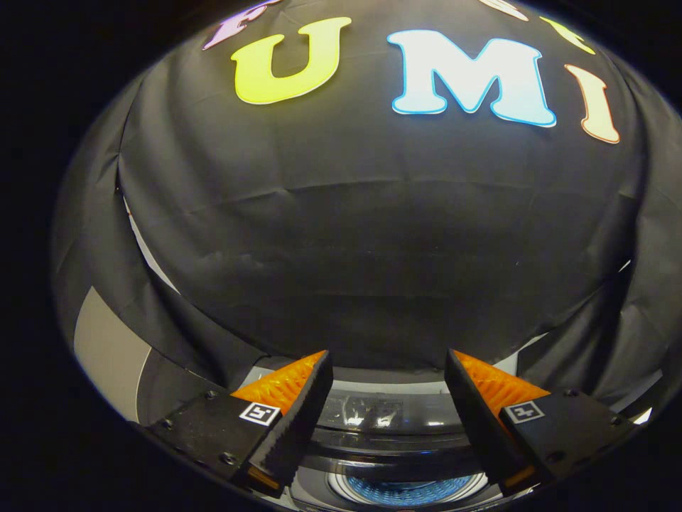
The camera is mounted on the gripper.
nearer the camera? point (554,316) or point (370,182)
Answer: That's point (370,182).
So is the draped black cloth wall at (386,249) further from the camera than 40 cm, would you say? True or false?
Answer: true
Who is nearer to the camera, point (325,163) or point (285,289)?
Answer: That would be point (325,163).
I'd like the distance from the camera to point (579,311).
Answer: That's 50.5 cm.
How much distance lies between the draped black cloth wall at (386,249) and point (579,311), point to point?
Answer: That's roughly 87.3 cm.
